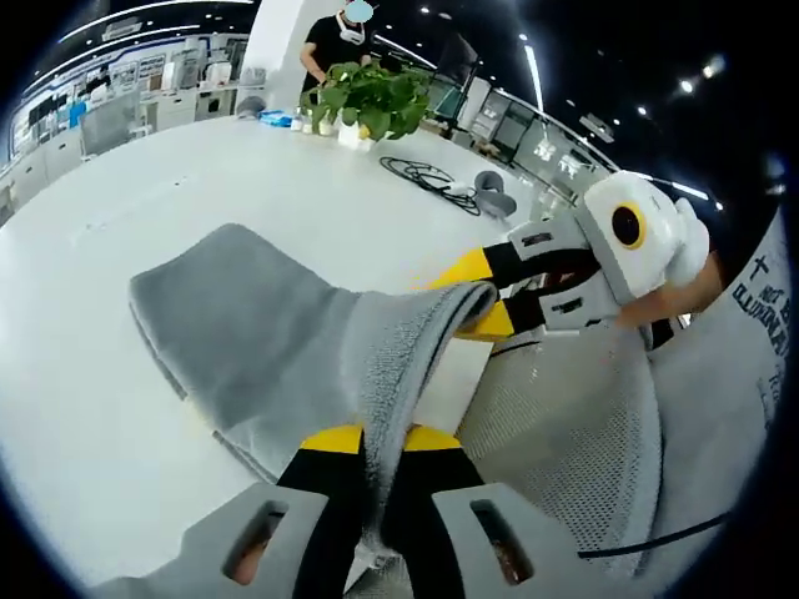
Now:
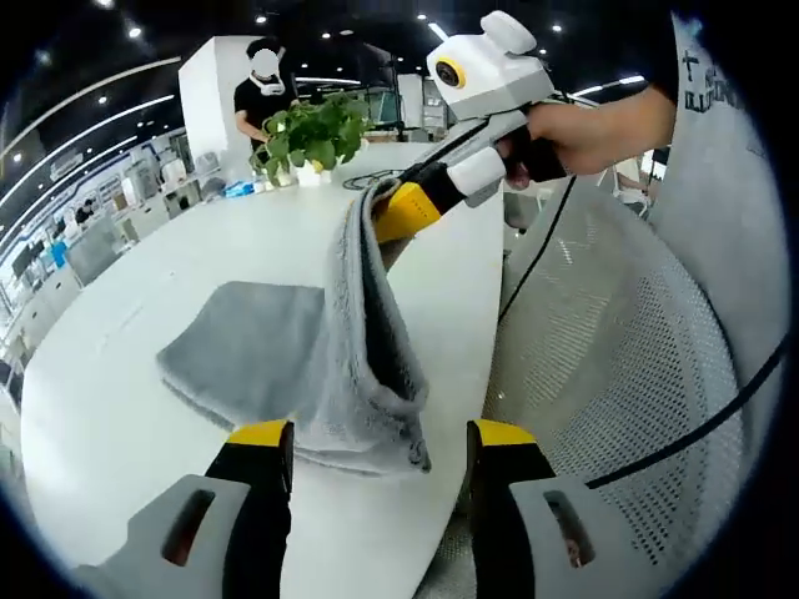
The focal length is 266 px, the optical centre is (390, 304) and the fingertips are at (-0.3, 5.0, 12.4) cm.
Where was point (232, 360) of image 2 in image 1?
[209, 323]
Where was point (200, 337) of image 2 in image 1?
[184, 277]
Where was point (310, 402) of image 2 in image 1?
[278, 416]
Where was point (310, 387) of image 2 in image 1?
[283, 397]
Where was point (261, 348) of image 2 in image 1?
[244, 325]
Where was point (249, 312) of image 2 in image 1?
[245, 274]
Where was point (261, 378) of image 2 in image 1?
[232, 361]
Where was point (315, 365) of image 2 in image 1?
[298, 374]
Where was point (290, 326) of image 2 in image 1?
[283, 313]
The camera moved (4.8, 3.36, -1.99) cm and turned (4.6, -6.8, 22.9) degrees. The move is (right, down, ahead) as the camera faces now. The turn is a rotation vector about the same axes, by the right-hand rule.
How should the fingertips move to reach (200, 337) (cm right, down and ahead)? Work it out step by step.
In image 1: (184, 277)
Lens distortion: large, but it has little effect on this depth
Without the rotation = (184, 277) rotated by (-4.6, 6.8, -22.9) degrees = (238, 370)
Disparity in x = 238 - 200 = 38 px
Pixels from centre = 238 - 390 = -152 px
Depth = (focal length * move right - pixels from centre * move ahead) / disparity = (266 * 4.8 - (-152) * (-1.99)) / 38 = (1276.8 - 302.48) / 38 = 974.32 / 38 = 25.6 cm
Right of the camera ≈ -22.7 cm
Down from the camera ≈ 4.0 cm
From the fingertips = (right, down, depth) - fingertips = (-22.7, 4.0, 25.6) - (-0.3, 5.0, 12.4) = (-22.4, -1.0, 13.2) cm
Between the fingers? no
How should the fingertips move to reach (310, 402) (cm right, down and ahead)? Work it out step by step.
In image 1: (278, 416)
Lens distortion: large, but it has little effect on this depth
Without the rotation = (278, 416) rotated by (-4.6, 6.8, -22.9) degrees = (365, 467)
Disparity in y = 467 - 402 = 65 px
Pixels from centre = 467 - 304 = 163 px
Depth = (focal length * move down - pixels from centre * move ahead) / disparity = (266 * 3.36 - 163 * (-1.99)) / 65 = (893.76 - (-324.37)) / 65 = 1218.13 / 65 = 18.7 cm
Right of the camera ≈ -6.2 cm
Down from the camera ≈ 7.6 cm
From the fingertips = (right, down, depth) - fingertips = (-6.2, 7.6, 18.7) - (-0.3, 5.0, 12.4) = (-5.9, 2.6, 6.3) cm
Between the fingers? no
